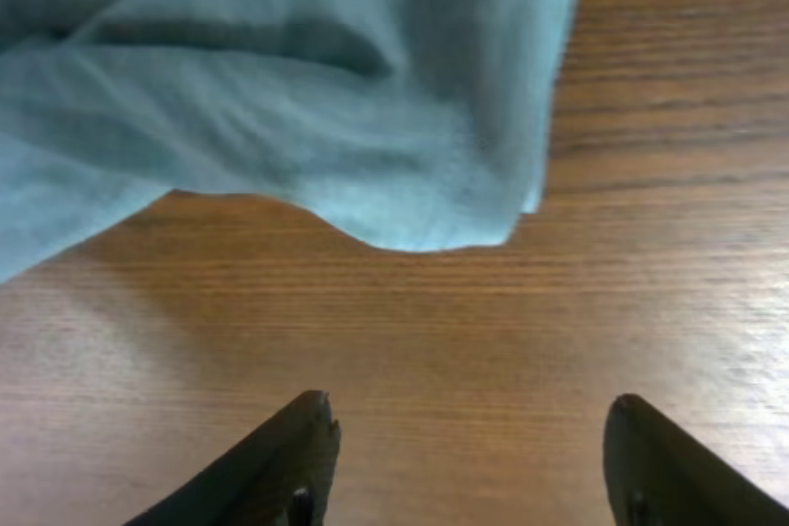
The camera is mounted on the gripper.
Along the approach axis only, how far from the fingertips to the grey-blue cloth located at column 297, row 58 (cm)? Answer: 6.5
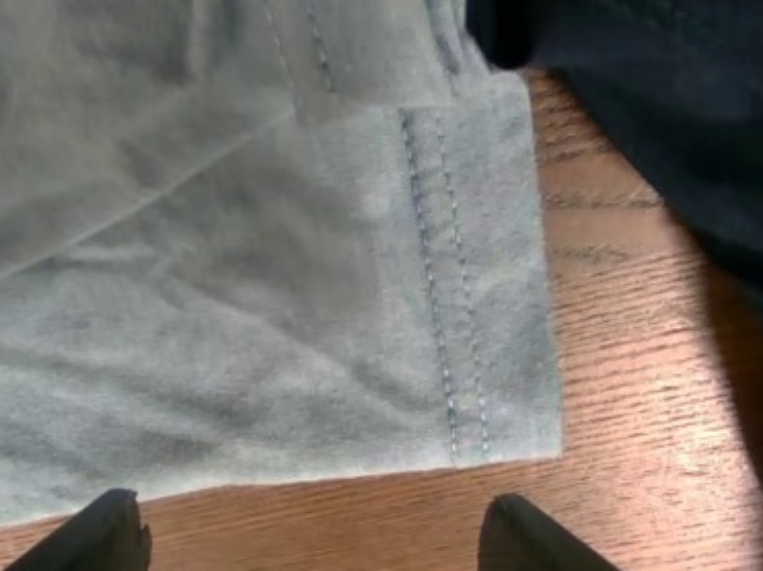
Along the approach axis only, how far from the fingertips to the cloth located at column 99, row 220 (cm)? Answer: 5.3
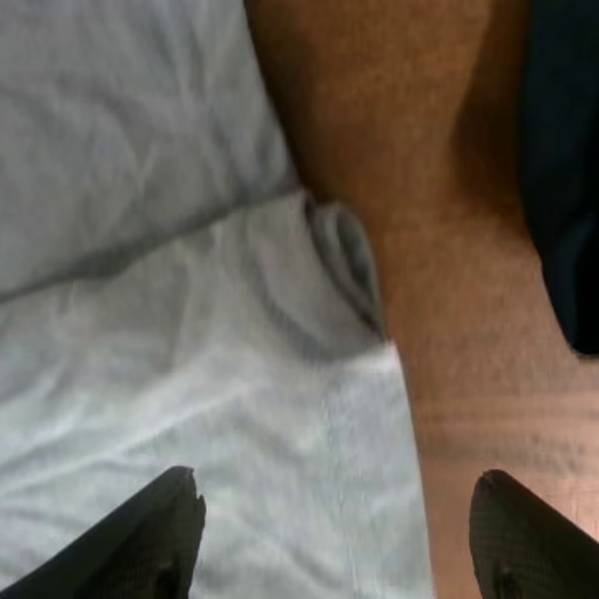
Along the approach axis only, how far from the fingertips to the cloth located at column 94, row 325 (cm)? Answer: 6.2
